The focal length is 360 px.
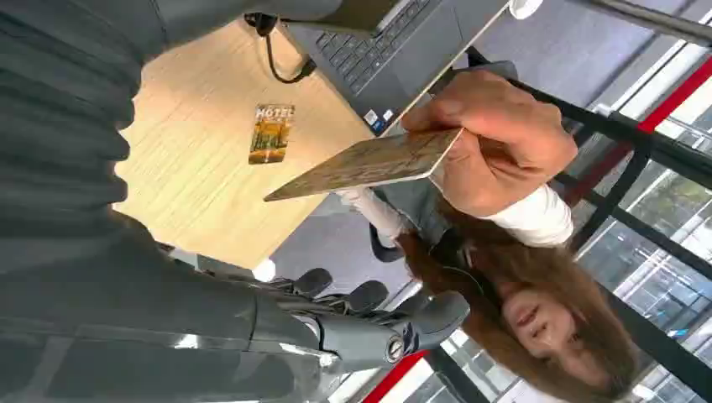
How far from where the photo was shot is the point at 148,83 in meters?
0.346

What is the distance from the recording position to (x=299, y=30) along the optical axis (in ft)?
1.297

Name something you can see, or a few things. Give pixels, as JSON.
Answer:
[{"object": "patterned card", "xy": [365, 164]}]
